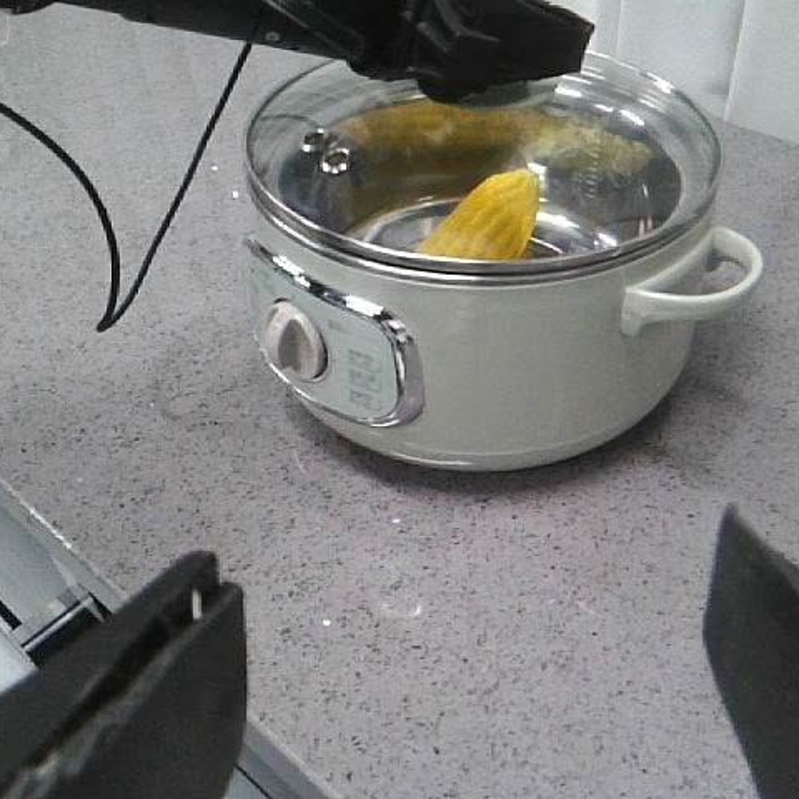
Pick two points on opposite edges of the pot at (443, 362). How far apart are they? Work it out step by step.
True size ≈ 23.6 cm
Edge pixels: (248, 272), (759, 253)
Size in pixels = √((759 − 248)² + (272 − 253)²) = 511 px
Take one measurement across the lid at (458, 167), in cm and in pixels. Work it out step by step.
True size ≈ 22.7 cm
Edge pixels: (249, 174), (719, 159)
Size in pixels = √((719 − 249)² + (174 − 159)²) = 470 px
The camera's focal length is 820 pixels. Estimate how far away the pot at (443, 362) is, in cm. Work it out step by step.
Depth = focal length × true size / size in pixels = 820 × 23.6 / 511 = 37.9 cm
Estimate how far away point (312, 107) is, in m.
0.461
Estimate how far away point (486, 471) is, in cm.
43.5
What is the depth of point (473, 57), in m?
0.337
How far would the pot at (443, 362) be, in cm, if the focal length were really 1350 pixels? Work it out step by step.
Depth = focal length × true size / size in pixels = 1350 × 23.6 / 511 = 62.3 cm
